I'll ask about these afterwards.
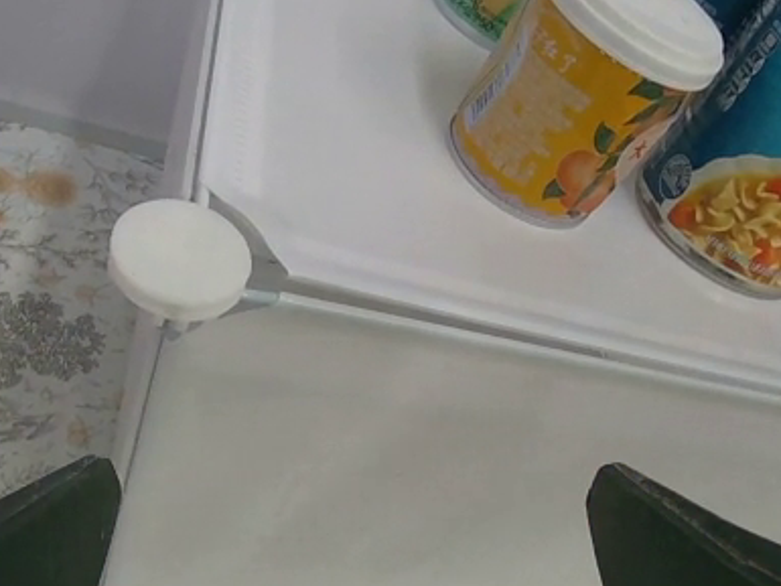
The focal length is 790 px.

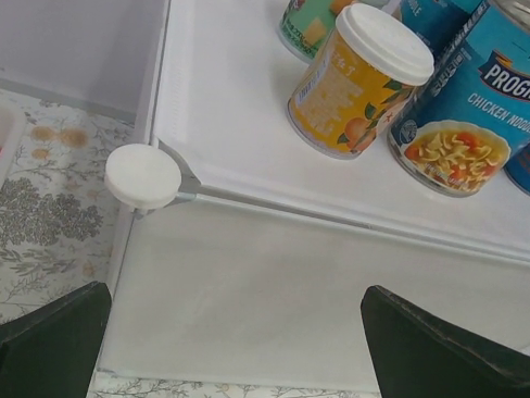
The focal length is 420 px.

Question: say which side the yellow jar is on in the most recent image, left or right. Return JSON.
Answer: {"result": "right"}

